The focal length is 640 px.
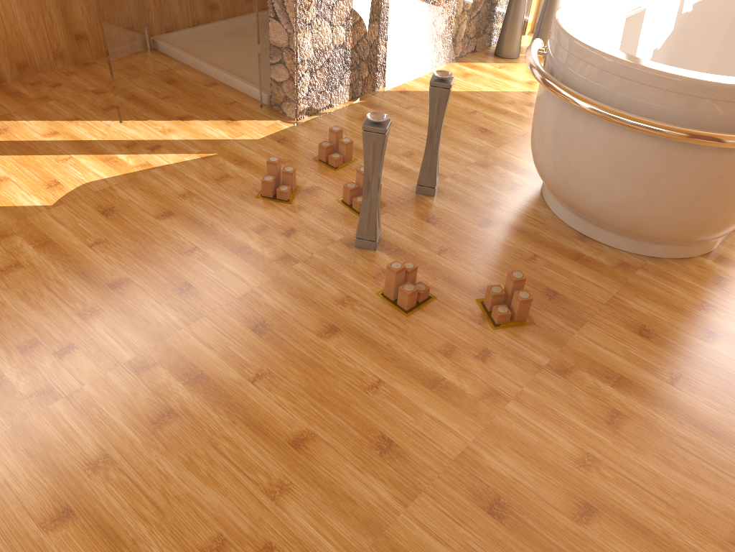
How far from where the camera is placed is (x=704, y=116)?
1807 mm

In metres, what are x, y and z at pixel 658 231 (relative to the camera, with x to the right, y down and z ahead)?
(0.97, -0.15, 2.12)

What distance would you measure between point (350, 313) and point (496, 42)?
2.61 metres

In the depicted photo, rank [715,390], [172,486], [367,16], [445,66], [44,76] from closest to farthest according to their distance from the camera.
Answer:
[172,486]
[715,390]
[367,16]
[44,76]
[445,66]

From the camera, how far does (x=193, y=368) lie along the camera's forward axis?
1.74 meters

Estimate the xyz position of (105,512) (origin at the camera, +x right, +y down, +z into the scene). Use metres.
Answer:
(-0.58, 0.52, 1.40)

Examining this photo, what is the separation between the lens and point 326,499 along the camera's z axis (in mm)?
1460

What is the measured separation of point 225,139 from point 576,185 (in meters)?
1.49

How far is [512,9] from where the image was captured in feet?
11.8

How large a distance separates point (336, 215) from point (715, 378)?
1.34 meters

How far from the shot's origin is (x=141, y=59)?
323cm

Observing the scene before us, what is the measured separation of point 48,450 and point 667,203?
1890mm

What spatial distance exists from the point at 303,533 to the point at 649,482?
2.77 ft

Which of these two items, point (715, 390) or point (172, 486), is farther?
point (715, 390)

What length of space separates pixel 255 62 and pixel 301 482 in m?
2.57

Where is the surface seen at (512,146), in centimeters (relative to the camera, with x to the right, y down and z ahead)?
(66, -58, 288)

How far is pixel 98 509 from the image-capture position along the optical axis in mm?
1404

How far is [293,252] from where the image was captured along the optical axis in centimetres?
217

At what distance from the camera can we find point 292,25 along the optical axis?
2640 millimetres

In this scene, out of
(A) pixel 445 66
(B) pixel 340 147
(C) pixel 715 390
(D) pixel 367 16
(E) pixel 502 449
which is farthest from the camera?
(A) pixel 445 66

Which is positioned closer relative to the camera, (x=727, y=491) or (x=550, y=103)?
(x=727, y=491)

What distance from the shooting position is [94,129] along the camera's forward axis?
276cm

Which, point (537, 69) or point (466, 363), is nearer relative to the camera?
point (466, 363)
